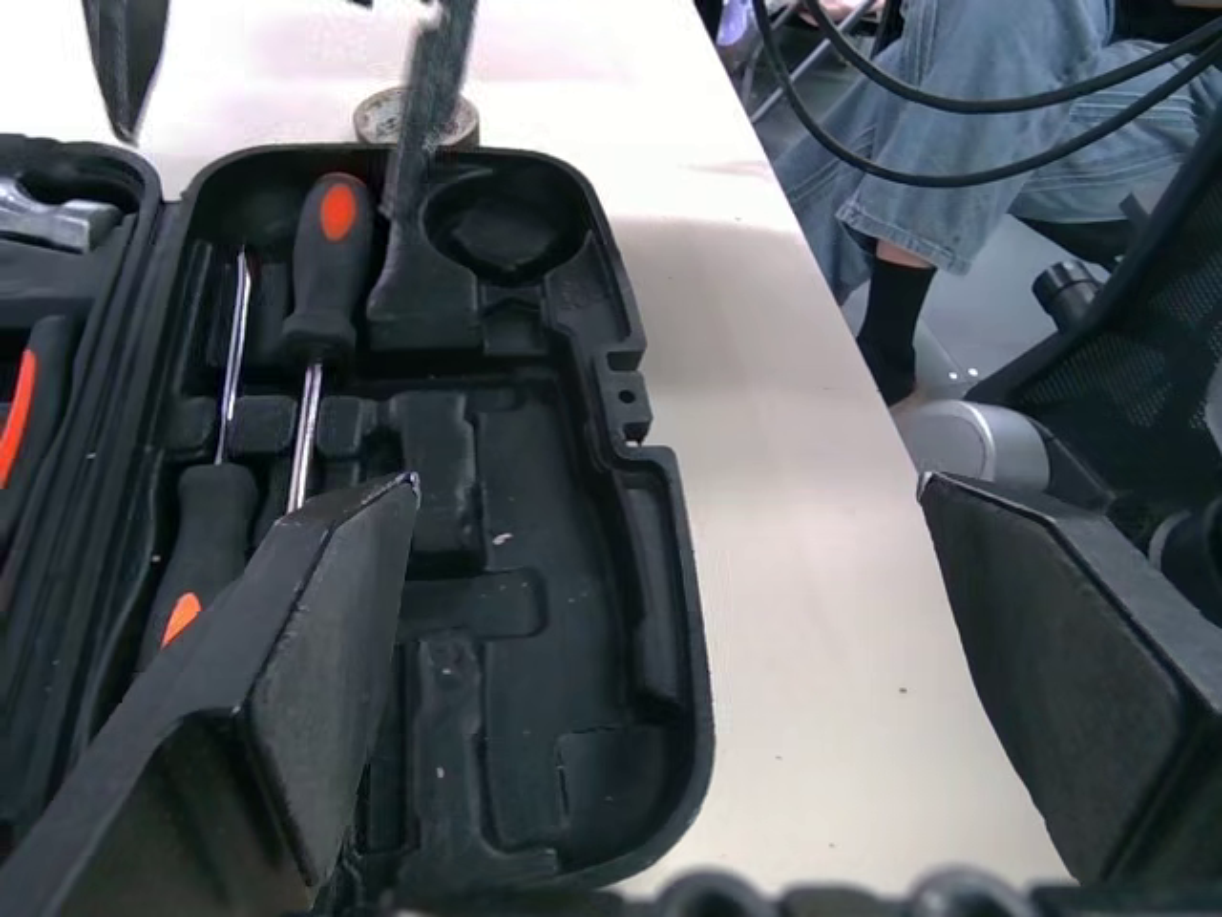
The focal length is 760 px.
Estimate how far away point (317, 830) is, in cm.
6.7
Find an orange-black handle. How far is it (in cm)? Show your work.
Location: (333, 247)
Opposite edges: (295, 266), (367, 275)
Apparent size = sqrt((367 - 295)**2 + (275 - 266)**2) = 73 px
Real size ~ 2.3 cm
Distance from the camera = focal length * real size / apparent size = 760 * 2.3 / 73 = 23.9 cm
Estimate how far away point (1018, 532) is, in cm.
8.0
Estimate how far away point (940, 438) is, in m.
0.43
